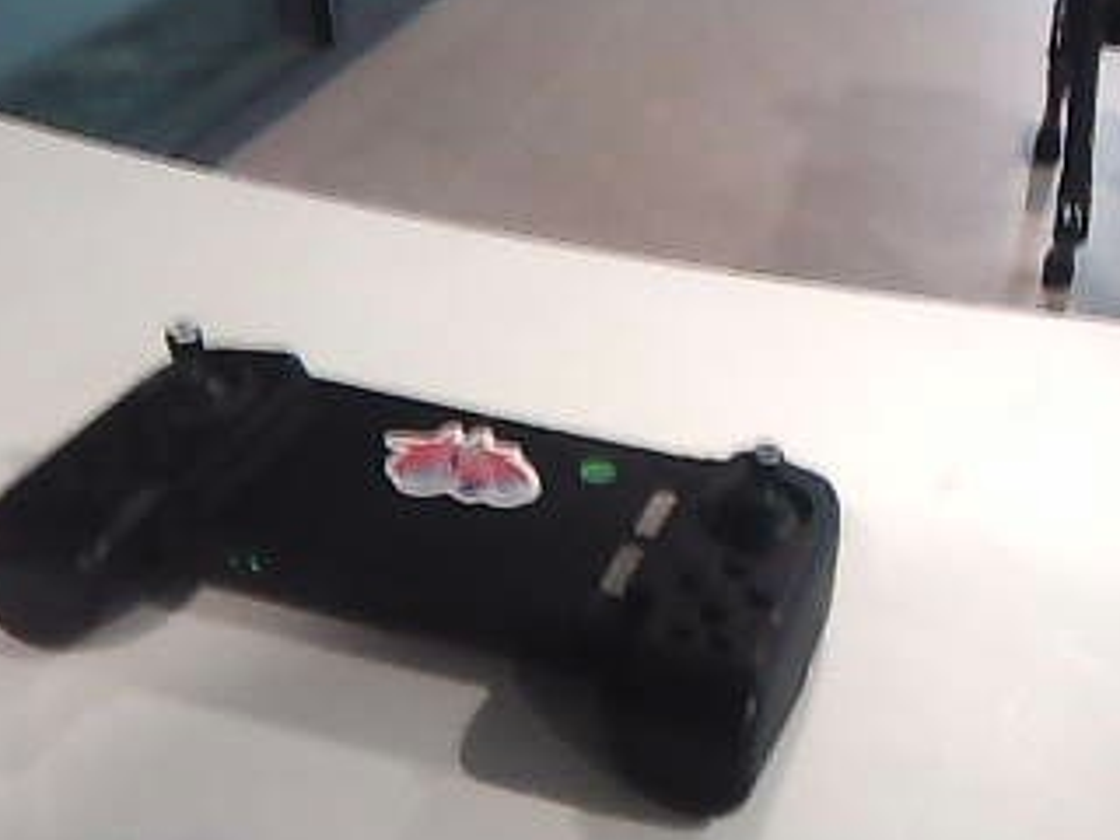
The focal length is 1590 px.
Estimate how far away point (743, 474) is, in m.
0.43
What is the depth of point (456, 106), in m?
2.38
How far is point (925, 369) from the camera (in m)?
0.55
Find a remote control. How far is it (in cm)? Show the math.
Pixel: (652, 572)
Endpoints: (52, 454), (812, 650)
Apparent size = sqrt((812 - 52)**2 + (650 - 454)**2) = 785 px
Physical size ~ 20.7 cm
Distance = focal length * physical size / apparent size = 1590 * 20.7 / 785 = 41.9 cm
